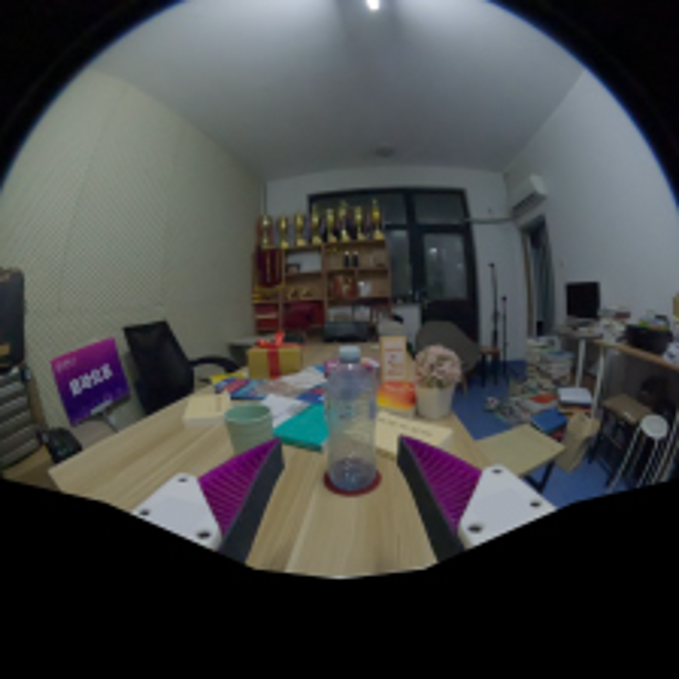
<question>What distance is pixel (x=337, y=498) from the camera at? Measure in cm. Answer in a sentence.</question>
<answer>It's roughly 33.6 cm from the lens.</answer>
<question>What distance is pixel (x=316, y=383) from the camera at? Measure in cm. Answer in a sentence.</question>
<answer>It's roughly 86.8 cm from the lens.</answer>
<question>What distance is the round dark coaster at (x=353, y=492) from the camera at? Measure in cm. Answer in a sentence.</question>
<answer>It's roughly 34.9 cm from the lens.</answer>
<question>What distance is the table at (x=334, y=522) from the camera at? Measure in cm. Answer in a sentence.</question>
<answer>It's roughly 28.5 cm from the lens.</answer>
<question>What distance is pixel (x=213, y=362) from the camera at? Measure in cm. Answer in a sentence.</question>
<answer>It's roughly 176.3 cm from the lens.</answer>
<question>What distance is pixel (x=240, y=174) from the camera at? Measure in cm. Answer in a sentence.</question>
<answer>It's roughly 293.5 cm from the lens.</answer>
